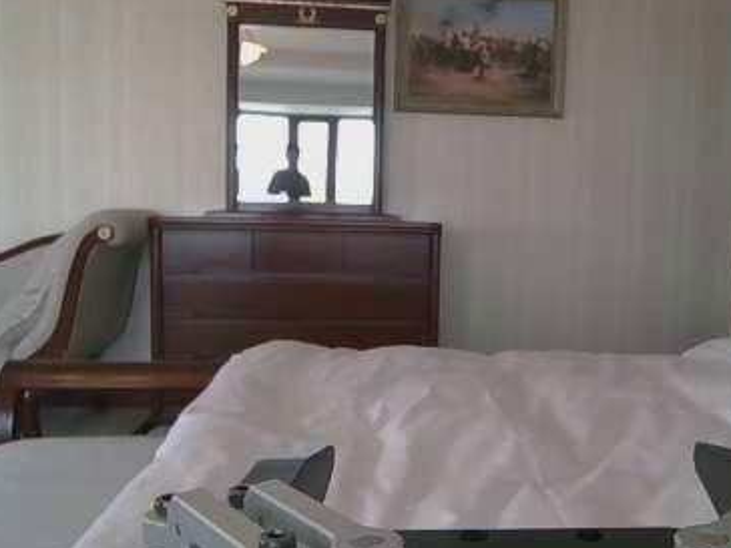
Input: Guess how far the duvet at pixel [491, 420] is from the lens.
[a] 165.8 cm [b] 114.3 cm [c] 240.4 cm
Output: b
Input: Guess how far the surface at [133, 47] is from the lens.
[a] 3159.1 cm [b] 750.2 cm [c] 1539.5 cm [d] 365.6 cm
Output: d
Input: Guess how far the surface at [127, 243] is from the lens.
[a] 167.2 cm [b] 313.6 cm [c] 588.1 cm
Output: b
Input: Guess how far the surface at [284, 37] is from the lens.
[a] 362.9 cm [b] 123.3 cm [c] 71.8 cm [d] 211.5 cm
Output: a
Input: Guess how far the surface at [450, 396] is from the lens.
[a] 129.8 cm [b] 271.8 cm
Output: a
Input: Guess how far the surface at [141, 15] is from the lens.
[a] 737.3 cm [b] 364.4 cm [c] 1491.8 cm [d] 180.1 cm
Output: b
